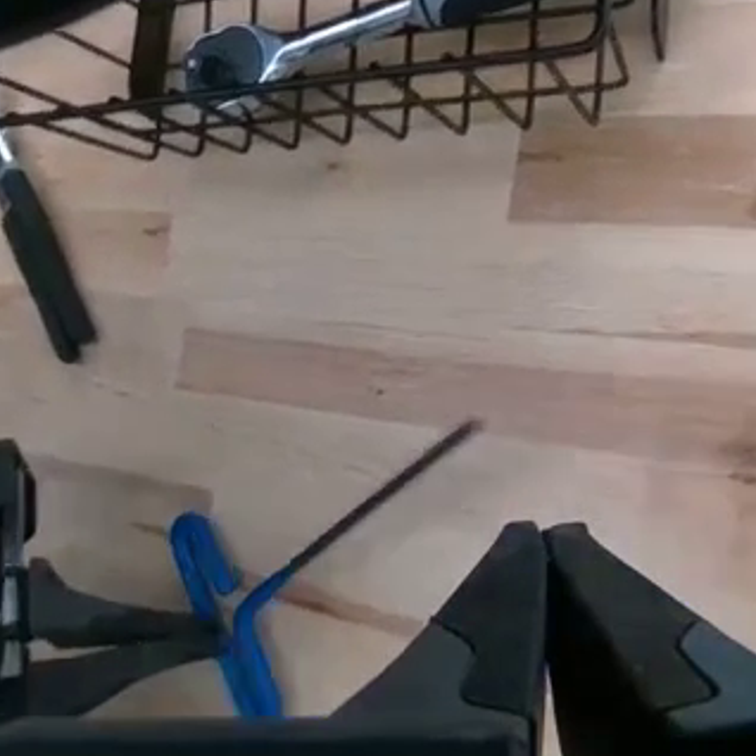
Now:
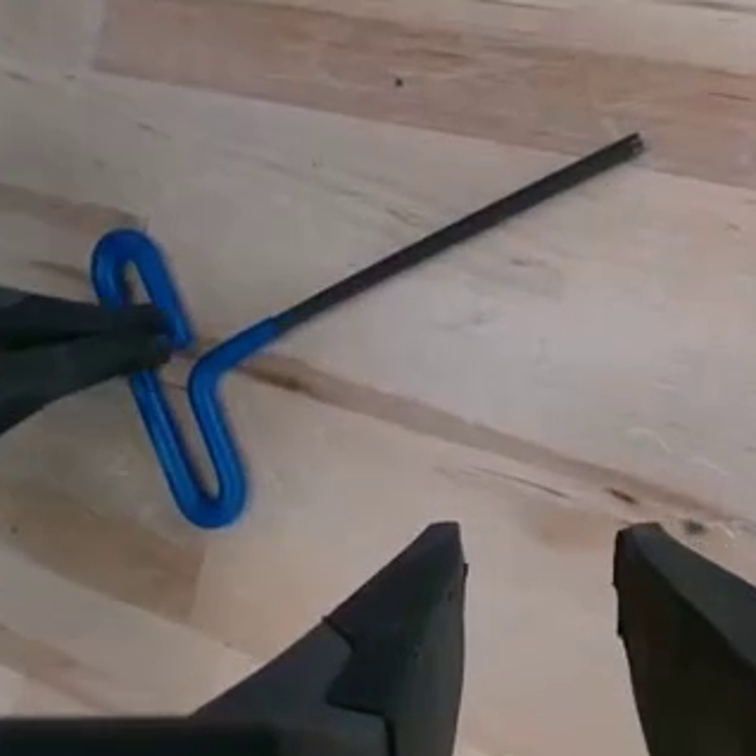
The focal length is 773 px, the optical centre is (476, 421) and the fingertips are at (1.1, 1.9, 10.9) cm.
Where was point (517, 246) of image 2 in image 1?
[465, 496]
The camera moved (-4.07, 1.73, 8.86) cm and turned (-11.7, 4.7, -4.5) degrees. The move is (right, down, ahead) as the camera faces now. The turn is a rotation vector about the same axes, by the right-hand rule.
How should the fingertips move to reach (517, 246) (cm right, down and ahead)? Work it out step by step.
Match in image 1: (465, 496)
Lens distortion: small
Corrected for the turn = (465, 496) rotated by (11.7, -4.7, 4.5) degrees = (401, 334)
Disparity in x = 401 - 517 = -116 px
Pixels from centre = 401 - 476 = -75 px
Depth = (focal length × move right - pixels from centre × move ahead) / disparity = (773 × (-4.07) - (-75) × 8.86) / (-116) = (-3146.11 - (-664.5)) / (-116) = -2481.61 / (-116) = 21.4 cm
Right of the camera = (x - centre x) × depth / focal length = (517 - 476) × 21.4 / 773 = 1.1 cm
Down from the camera = (y - centre y) × depth / focal length = (246 - 421) × 21.4 / 773 = -4.8 cm
Offset = (right, down, depth) - fingertips = (1.1, -4.8, 21.4) - (1.1, 1.9, 10.9) = (0.0, -6.7, 10.5) cm
Is that point where the fingertips would close? no
